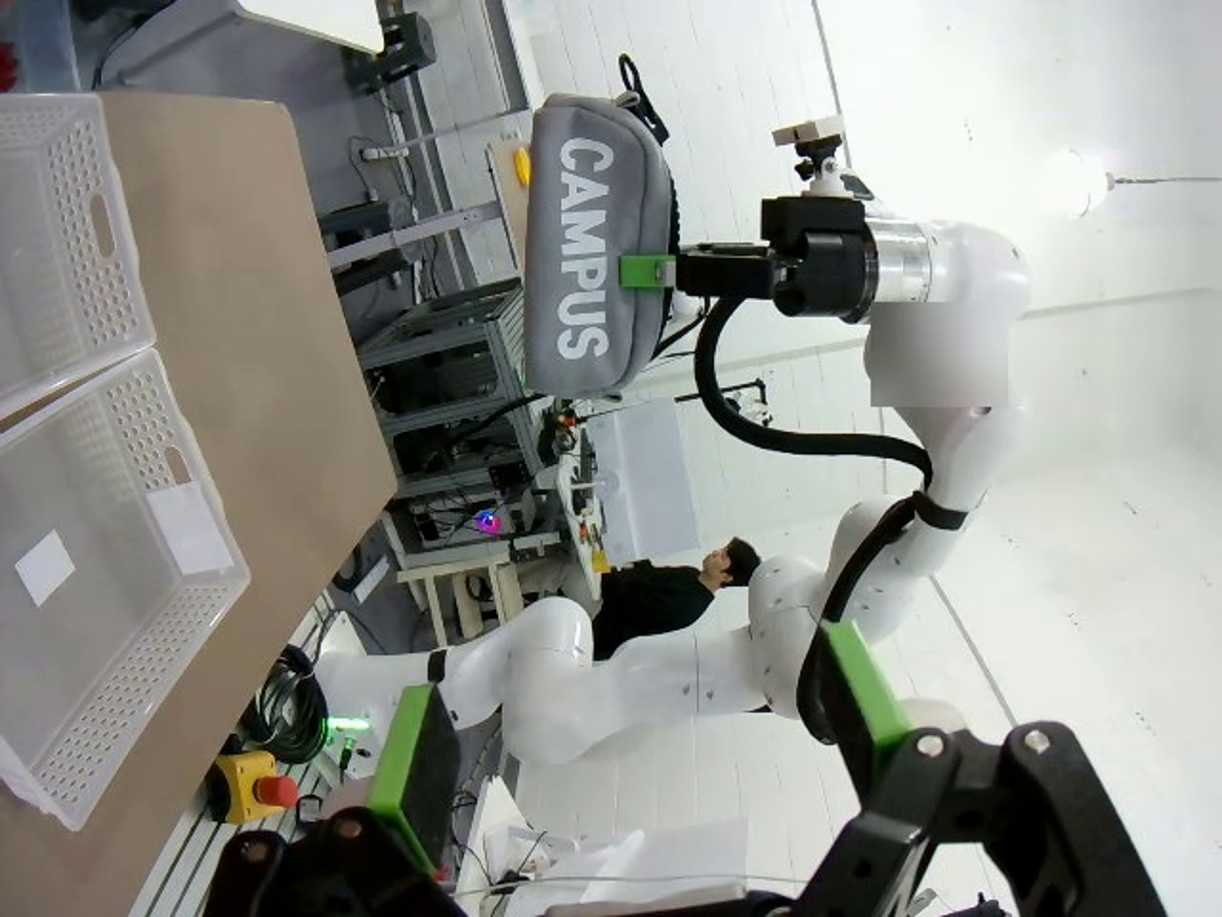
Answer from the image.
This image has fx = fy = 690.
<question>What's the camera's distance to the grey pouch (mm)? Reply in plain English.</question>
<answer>The grey pouch lies at roughly 461mm from the camera.</answer>
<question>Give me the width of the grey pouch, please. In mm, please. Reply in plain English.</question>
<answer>Width-wise, the grey pouch comes in at 104mm.</answer>
